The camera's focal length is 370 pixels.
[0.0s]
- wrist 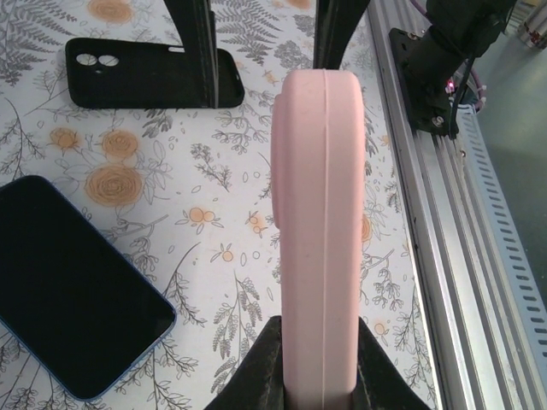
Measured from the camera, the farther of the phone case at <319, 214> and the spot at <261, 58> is the spot at <261, 58>.
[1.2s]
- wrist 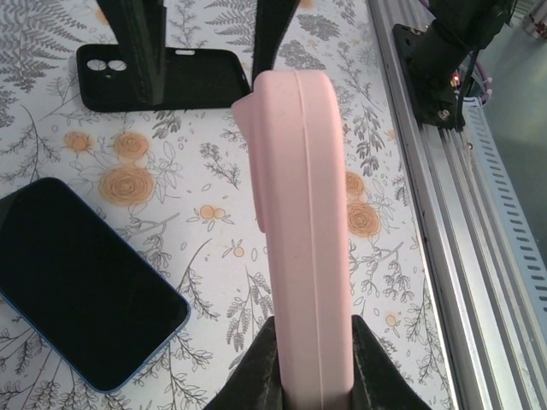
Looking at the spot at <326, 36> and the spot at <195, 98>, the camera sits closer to the spot at <195, 98>.
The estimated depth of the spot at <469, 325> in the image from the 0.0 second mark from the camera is 31.8 centimetres.
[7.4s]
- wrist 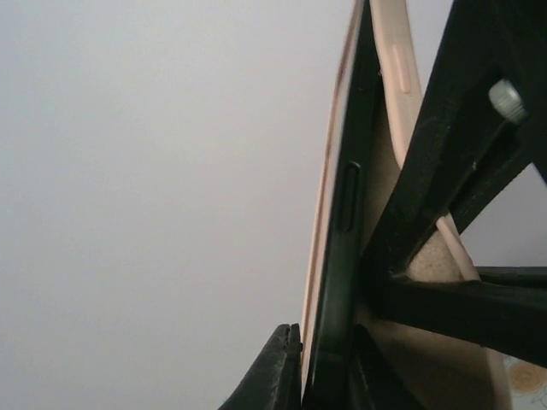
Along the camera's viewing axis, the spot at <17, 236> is 39.9 centimetres out.
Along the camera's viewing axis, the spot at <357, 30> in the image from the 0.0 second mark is 53.0 centimetres out.
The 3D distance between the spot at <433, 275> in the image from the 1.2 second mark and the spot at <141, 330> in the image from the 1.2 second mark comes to 24.9 centimetres.
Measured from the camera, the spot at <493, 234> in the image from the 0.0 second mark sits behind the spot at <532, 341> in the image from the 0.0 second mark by 6.1 centimetres.
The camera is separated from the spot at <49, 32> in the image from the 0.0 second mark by 35.7 centimetres.
